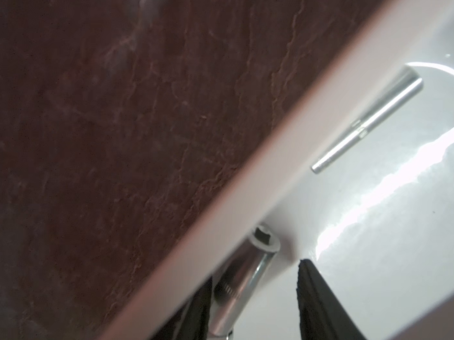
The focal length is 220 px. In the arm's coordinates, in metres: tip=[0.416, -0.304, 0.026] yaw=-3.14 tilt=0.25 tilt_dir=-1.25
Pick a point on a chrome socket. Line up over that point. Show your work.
Chrome socket: pixel (245, 278)
Spot straight below the gripper: (254, 271)
Gap right in the picture: about -0.003 m
Gap up in the picture: about 0.003 m
Picture right, in the arm's axes = (cos(yaw), sin(yaw)) = (cos(-3.14), sin(-3.14)) = (-1.000, -0.002)
Picture up, in the arm's axes = (-sin(yaw), cos(yaw)) = (0.002, -1.000)
Move = gap right * picture right + gap up * picture up = -0.003 * (-1.000, -0.002) + 0.003 * (0.002, -1.000) = (0.003, -0.003) m
Goal = tip + move = (0.416, -0.304) + (0.003, -0.003) = (0.419, -0.307) m
Length of the move = sqrt(0.003^2 + (-0.003)^2) = 0.004 m
Lined up already (within 0.02 m)? 0.004 < 0.02, so yes
